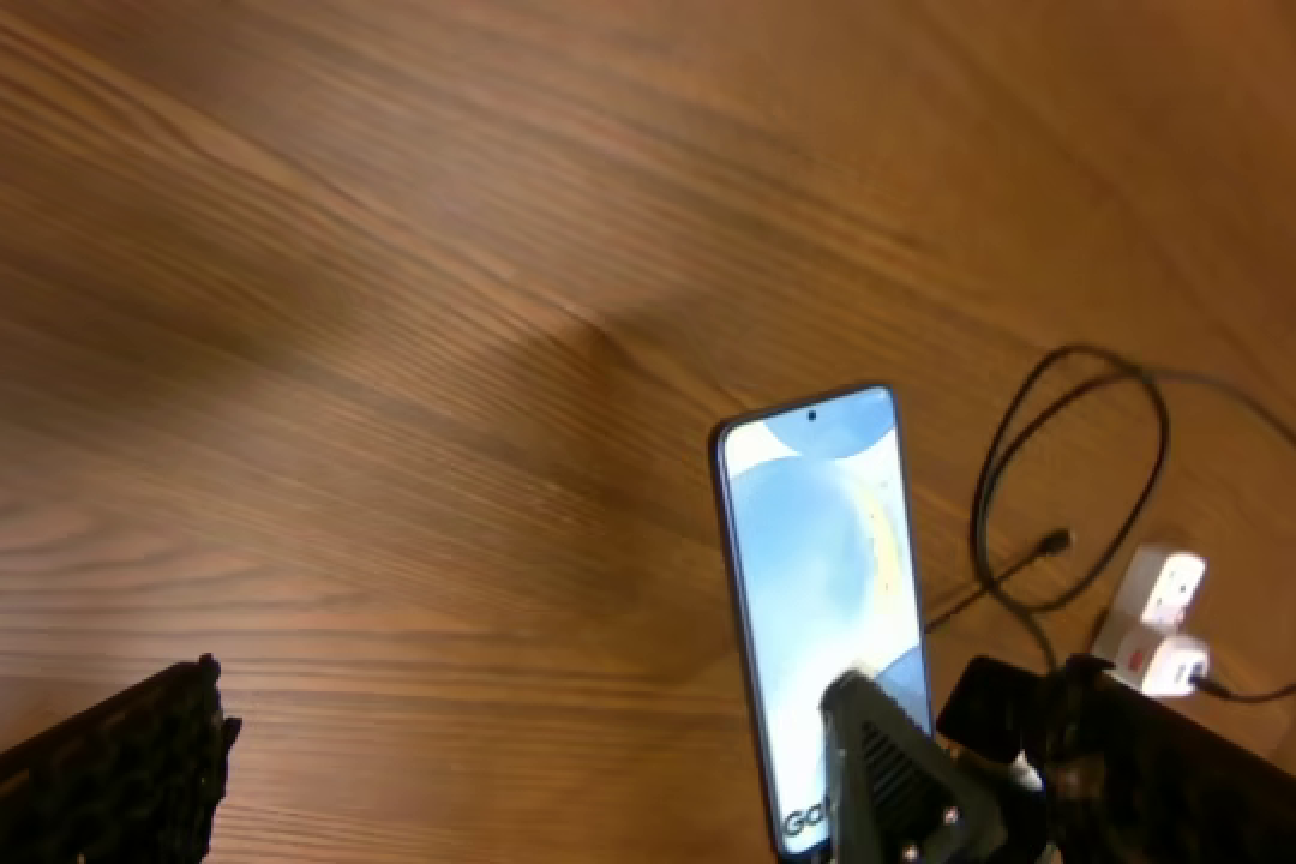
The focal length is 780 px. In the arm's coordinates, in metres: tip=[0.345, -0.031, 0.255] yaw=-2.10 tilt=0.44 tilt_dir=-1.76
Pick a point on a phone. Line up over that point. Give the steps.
Phone: at (810, 454)
Where the gripper would land: (346, 331)
Gap right in the picture ≈ 0.124 m
Gap up in the picture ≈ -0.021 m
Picture right, in the arm's axes = (cos(yaw), sin(yaw)) = (cos(-2.10), sin(-2.10)) = (-0.505, -0.863)
Picture up, in the arm's axes = (-sin(yaw), cos(yaw)) = (0.863, -0.505)
Move = gap right × picture right + gap up × picture up = 0.124 × (-0.505, -0.863) + (-0.021) × (0.863, -0.505) = (-0.081, -0.096) m
New position = tip + move = (0.345, -0.031) + (-0.081, -0.096) = (0.264, -0.127) m
Length of the move = √((-0.081)² + (-0.096)²) = 0.126 m
Lined up already (within 0.02 m)? 0.126 ≥ 0.02, so no
